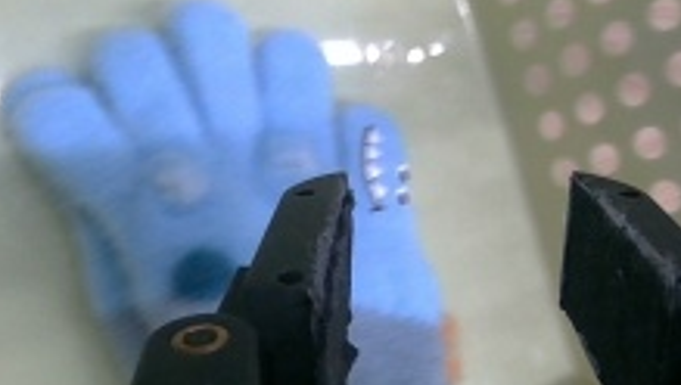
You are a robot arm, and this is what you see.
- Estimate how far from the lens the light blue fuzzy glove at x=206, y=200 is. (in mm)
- 150 mm
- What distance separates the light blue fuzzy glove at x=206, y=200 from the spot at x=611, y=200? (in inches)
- 4 in
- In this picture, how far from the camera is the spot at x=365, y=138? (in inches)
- 7 in
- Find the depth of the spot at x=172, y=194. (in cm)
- 15 cm
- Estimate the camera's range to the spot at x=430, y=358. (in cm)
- 16 cm
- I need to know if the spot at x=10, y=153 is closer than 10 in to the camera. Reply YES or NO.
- YES
